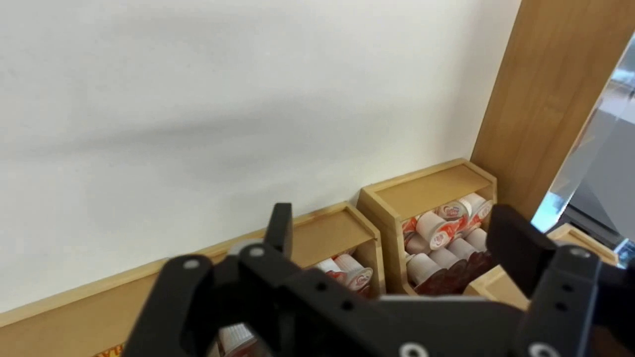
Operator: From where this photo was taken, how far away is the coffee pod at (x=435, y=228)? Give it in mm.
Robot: 359 mm
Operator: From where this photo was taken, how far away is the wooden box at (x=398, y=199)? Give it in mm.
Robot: 352 mm
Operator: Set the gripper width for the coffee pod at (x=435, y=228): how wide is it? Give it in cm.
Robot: 3.8 cm
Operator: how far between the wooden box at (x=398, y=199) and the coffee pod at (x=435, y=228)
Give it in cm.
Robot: 4.9 cm
